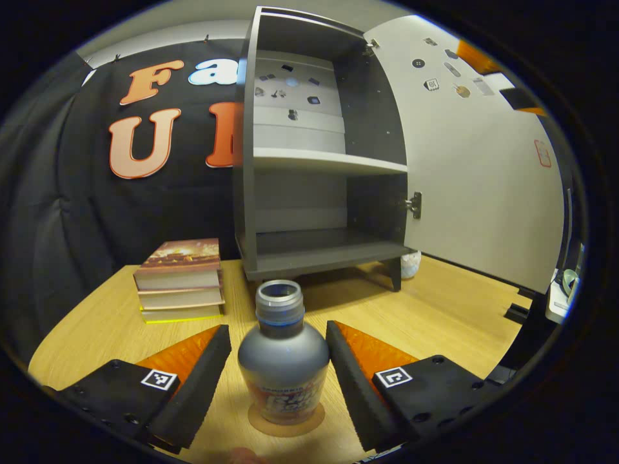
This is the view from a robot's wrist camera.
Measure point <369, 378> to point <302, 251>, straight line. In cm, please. 34.5 cm
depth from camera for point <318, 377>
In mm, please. 105 mm
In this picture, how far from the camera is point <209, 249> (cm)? 44.5 cm
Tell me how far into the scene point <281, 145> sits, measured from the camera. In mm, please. 571 mm
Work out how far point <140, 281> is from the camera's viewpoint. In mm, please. 272 mm
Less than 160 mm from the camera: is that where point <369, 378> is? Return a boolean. true
